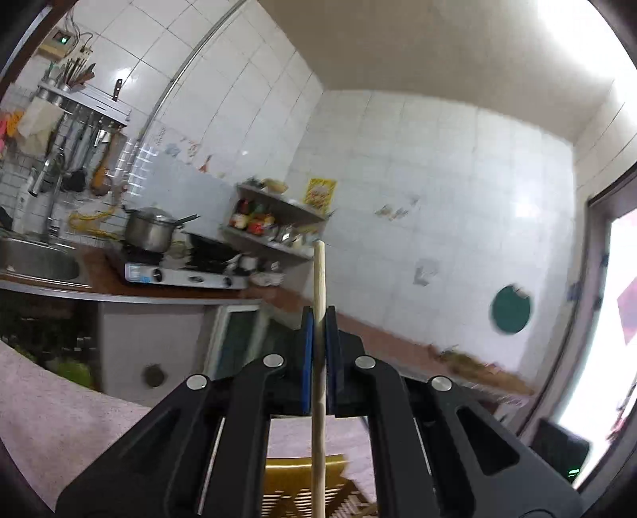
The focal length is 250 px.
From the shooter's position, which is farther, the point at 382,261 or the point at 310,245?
the point at 310,245

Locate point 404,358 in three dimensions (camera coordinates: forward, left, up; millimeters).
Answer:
(1110, -435, -517)

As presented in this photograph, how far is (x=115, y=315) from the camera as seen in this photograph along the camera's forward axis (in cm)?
64.4

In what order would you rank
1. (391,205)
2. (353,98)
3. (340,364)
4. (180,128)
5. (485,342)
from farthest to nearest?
(353,98) > (391,205) > (485,342) > (180,128) > (340,364)

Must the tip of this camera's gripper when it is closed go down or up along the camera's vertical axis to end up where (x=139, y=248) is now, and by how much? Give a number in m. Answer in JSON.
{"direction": "up", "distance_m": 0.067}

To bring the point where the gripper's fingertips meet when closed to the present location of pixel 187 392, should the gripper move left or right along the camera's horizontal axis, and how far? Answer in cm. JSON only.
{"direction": "left", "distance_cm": 3.9}

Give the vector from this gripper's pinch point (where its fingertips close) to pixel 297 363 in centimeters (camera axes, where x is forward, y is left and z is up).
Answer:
(-5.1, 0.7, -0.3)

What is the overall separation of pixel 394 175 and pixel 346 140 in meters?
0.57

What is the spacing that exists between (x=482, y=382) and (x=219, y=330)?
56.54 inches

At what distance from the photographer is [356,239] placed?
71.52 inches

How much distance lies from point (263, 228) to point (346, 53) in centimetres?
162.9

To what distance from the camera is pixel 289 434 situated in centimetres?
38.5

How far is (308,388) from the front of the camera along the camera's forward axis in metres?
0.07

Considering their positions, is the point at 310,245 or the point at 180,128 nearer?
the point at 180,128

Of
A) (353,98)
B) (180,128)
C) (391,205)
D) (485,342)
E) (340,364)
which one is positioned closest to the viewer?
(340,364)

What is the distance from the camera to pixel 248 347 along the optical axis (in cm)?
136.7

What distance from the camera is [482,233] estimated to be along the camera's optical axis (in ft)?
4.70

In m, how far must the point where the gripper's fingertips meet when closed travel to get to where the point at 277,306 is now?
1.25

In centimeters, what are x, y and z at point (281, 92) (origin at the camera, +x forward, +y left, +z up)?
(171.0, 30.8, 135.4)

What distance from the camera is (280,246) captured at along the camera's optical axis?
5.490ft

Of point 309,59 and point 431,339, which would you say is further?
point 309,59

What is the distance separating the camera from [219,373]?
121.9cm

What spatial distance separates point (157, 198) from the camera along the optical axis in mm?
1163

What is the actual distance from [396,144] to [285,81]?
1.08 m

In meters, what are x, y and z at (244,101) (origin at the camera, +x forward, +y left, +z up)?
(1.451, 0.526, 1.098)

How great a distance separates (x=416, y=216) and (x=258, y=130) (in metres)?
1.35

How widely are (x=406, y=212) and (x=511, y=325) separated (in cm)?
113.7
